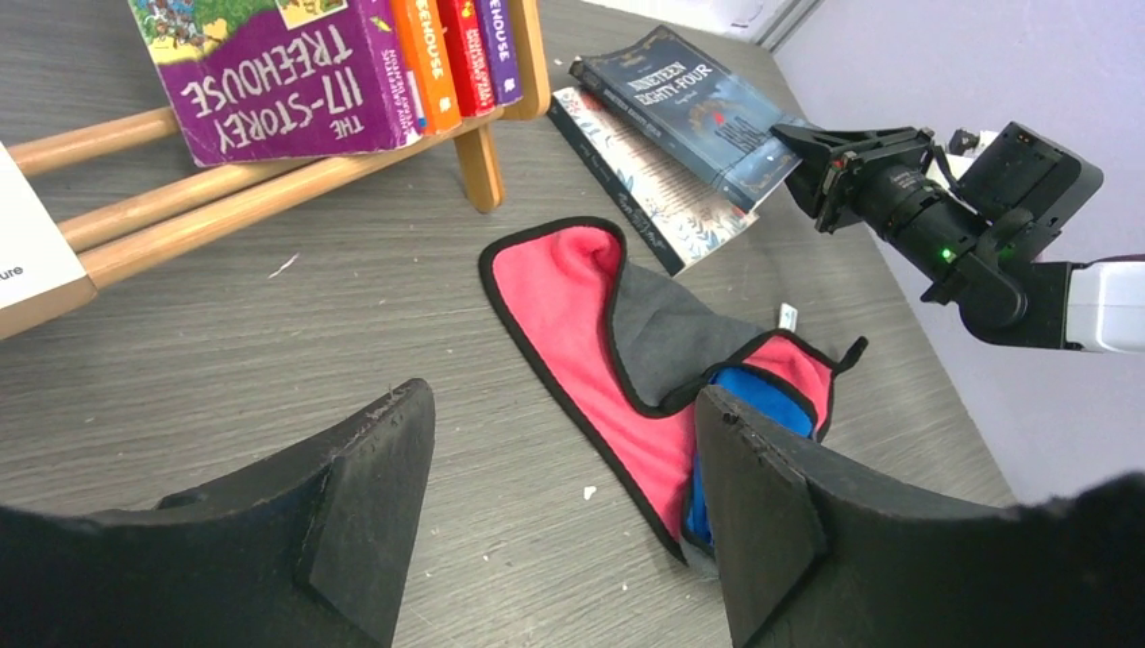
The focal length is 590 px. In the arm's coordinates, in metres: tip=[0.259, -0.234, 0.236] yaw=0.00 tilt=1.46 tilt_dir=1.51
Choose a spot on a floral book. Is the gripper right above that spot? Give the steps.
Floral book: pixel (685, 219)
Where the gripper would land: (374, 555)
Error right in the picture ≈ 0.210 m
Error up in the picture ≈ 0.300 m
Picture right, in the arm's axes = (cos(yaw), sin(yaw)) = (cos(0.00), sin(0.00)) = (1.000, 0.000)
Picture up, in the arm's axes = (-sin(yaw), cos(yaw)) = (0.000, 1.000)
Move = error right * picture right + error up * picture up = 0.210 * (1.000, 0.000) + 0.300 * (0.000, 1.000) = (0.210, 0.300) m
New position = tip + move = (0.259, -0.234) + (0.210, 0.300) = (0.469, 0.066) m
Distance to move = sqrt(0.210^2 + 0.300^2) = 0.366 m
Lined up (within 0.02 m)? 0.366 >= 0.02, so no
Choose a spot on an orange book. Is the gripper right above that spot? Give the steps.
Orange book: pixel (435, 93)
Where the gripper would land: (374, 555)
Error right in the picture ≈ -0.036 m (measured in the arm's xy plane; from this camera angle, the point appears right of the landing spot)
Error up in the picture ≈ 0.198 m
Picture right, in the arm's axes = (cos(yaw), sin(yaw)) = (cos(0.00), sin(0.00)) = (1.000, 0.000)
Picture up, in the arm's axes = (-sin(yaw), cos(yaw)) = (0.000, 1.000)
Move = error right * picture right + error up * picture up = -0.036 * (1.000, 0.000) + 0.198 * (0.000, 1.000) = (-0.036, 0.198) m
New position = tip + move = (0.259, -0.234) + (-0.036, 0.198) = (0.223, -0.036) m
Distance to move = sqrt((-0.036)^2 + 0.198^2) = 0.201 m
Lined up (within 0.02 m)? 0.201 >= 0.02, so no
